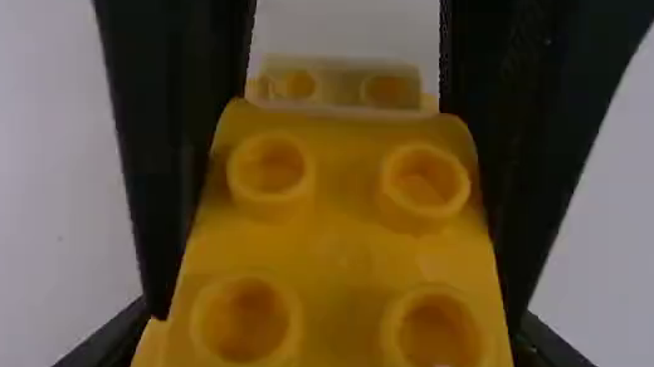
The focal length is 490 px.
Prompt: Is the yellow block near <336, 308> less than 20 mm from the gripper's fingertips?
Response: no

